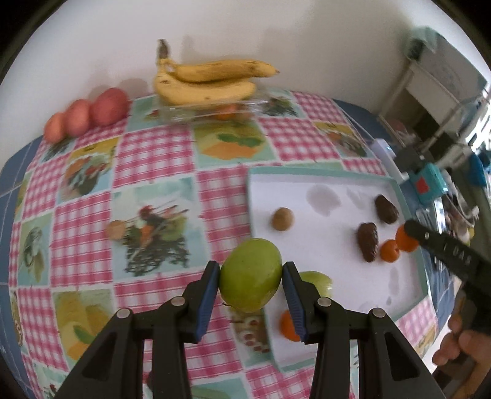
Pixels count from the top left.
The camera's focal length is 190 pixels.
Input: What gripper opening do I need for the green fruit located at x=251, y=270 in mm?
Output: approximately 36 mm
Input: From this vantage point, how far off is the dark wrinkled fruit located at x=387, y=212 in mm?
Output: approximately 248 mm
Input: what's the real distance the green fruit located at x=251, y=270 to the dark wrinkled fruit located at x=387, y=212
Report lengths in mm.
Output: approximately 272 mm
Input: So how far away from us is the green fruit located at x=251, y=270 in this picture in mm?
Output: approximately 102 mm
